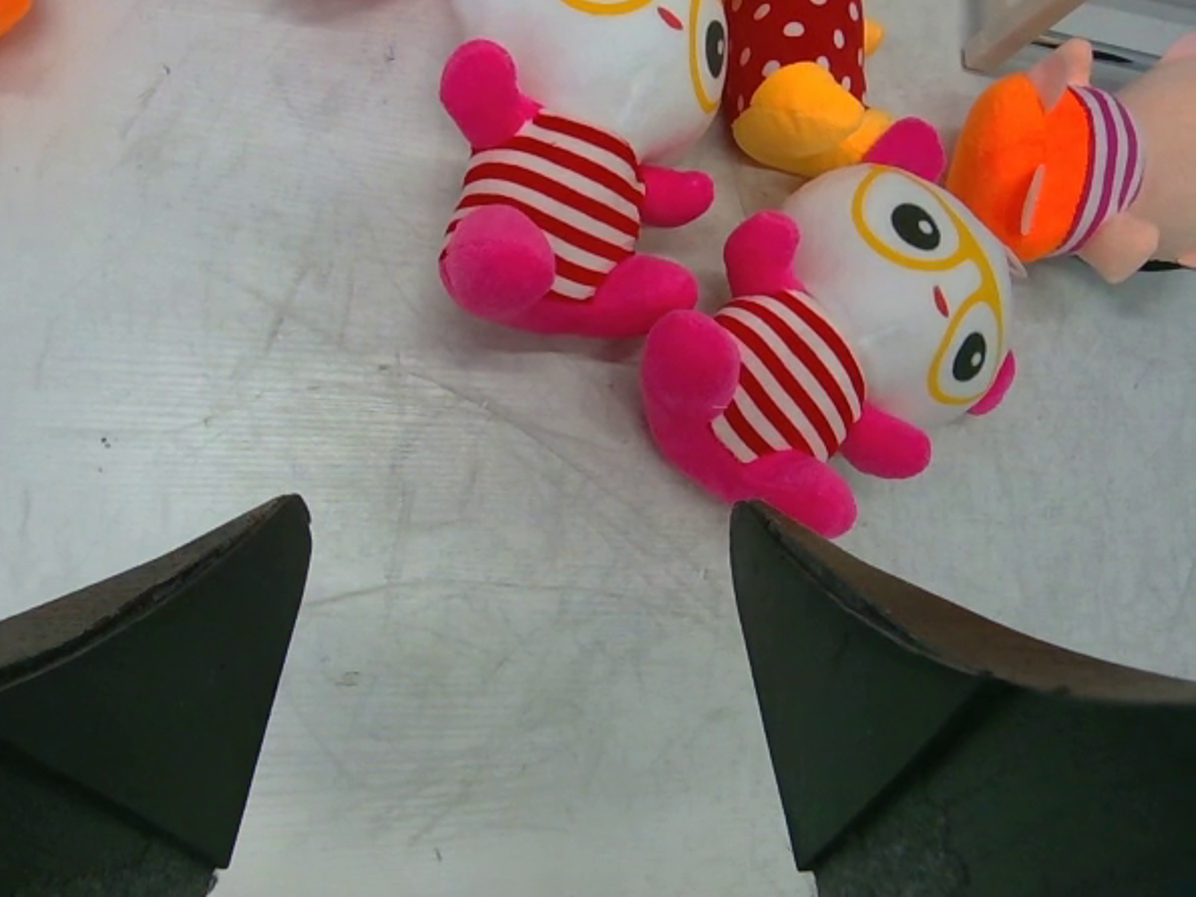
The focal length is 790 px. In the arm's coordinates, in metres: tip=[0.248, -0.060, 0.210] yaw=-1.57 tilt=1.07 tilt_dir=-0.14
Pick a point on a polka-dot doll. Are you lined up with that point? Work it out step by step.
Polka-dot doll: at (801, 41)
Spot straight below the gripper: (426, 538)
Error right in the image ≈ 0.140 m
Error up in the image ≈ 0.207 m
Image right, in the arm's axes = (cos(yaw), sin(yaw)) = (cos(-1.57), sin(-1.57)) = (0.001, -1.000)
Image up, in the arm's axes = (-sin(yaw), cos(yaw)) = (1.000, 0.001)
Move = error right * image right + error up * image up = 0.140 * (0.001, -1.000) + 0.207 * (1.000, 0.001) = (0.207, -0.140) m
New position = tip + move = (0.248, -0.060) + (0.207, -0.140) = (0.455, -0.200) m
Length of the move = sqrt(0.207^2 + (-0.140)^2) = 0.250 m
Lined up (within 0.02 m)? 0.250 >= 0.02, so no
